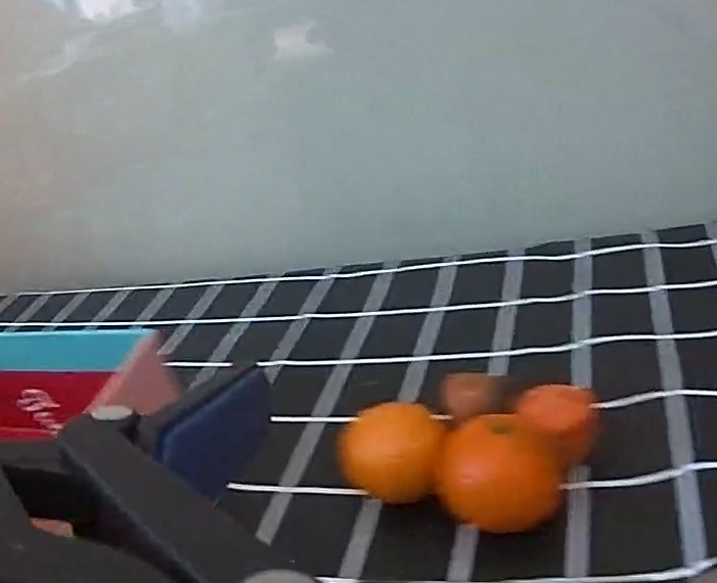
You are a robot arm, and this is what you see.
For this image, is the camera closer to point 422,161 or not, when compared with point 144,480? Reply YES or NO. NO.
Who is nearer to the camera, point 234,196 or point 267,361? point 267,361
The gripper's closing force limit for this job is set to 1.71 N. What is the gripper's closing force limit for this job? 1.71 N
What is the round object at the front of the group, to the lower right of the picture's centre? It is an orange citrus fruit, such as a mandarin.
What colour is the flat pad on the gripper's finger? Dark blue
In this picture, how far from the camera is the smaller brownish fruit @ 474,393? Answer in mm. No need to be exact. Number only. 285
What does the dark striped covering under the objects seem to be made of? It seems to be made of fabric.
